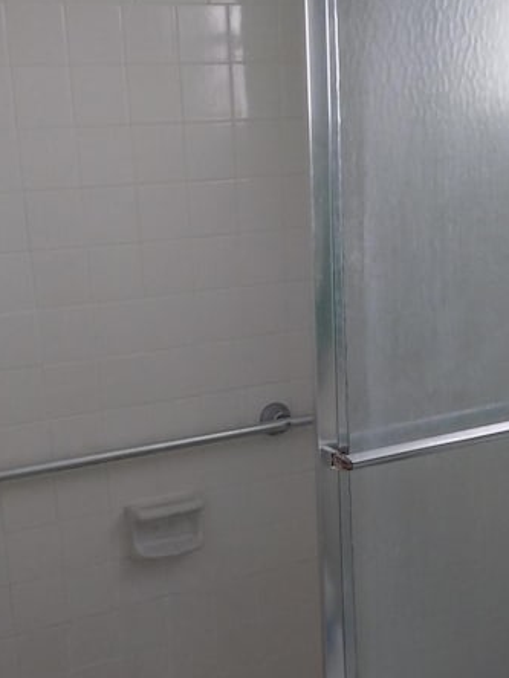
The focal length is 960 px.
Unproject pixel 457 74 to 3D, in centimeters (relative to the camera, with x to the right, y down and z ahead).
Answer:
(29, -37, 140)

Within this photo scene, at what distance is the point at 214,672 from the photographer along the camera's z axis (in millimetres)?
2402

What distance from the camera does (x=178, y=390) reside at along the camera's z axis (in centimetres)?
225

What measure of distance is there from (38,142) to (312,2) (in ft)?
3.07

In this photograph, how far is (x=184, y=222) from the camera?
2.21 m

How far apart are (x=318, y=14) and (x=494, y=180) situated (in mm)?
380

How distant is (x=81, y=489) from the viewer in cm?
218

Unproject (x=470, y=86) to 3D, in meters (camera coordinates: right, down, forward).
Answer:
(0.31, -0.36, 1.41)

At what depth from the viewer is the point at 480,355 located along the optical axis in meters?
1.50

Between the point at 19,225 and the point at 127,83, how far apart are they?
0.39m

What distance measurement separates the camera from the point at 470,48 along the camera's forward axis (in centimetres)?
140

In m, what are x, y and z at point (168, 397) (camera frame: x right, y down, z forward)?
(-0.20, 0.14, 2.24)

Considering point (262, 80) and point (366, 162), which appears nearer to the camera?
point (366, 162)

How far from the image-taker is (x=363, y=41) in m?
1.32

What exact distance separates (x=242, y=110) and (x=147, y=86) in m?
0.24

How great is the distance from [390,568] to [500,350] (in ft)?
1.27

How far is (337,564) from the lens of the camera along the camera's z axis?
4.67ft

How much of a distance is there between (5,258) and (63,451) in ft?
1.46

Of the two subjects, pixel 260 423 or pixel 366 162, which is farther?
pixel 260 423

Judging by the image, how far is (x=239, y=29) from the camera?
2224mm

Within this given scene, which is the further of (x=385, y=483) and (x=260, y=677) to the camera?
(x=260, y=677)
